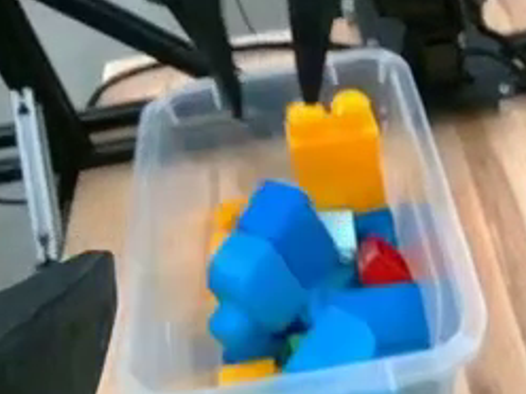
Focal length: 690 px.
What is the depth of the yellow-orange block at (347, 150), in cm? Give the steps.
Real span ≈ 6.6 cm
Endpoints: (288, 158), (381, 147)
Span in pixels = sqrt((381 - 288)^2 + (158 - 147)^2) = 94 px
Distance from the camera = focal length * real span / span in pixels = 690 * 6.6 / 94 = 48.4 cm
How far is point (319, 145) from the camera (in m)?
0.487
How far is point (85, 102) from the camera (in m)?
0.753
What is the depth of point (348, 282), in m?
0.470
